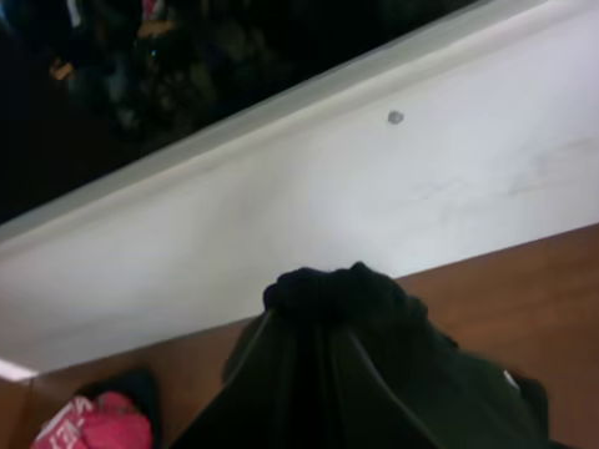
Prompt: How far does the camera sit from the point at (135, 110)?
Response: approx. 210.0 cm

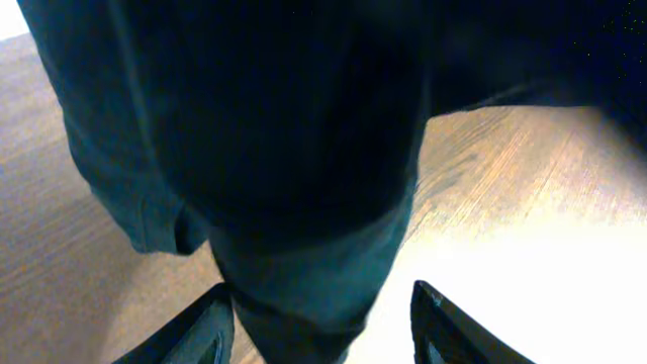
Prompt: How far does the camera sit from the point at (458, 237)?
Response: approx. 30.2 cm

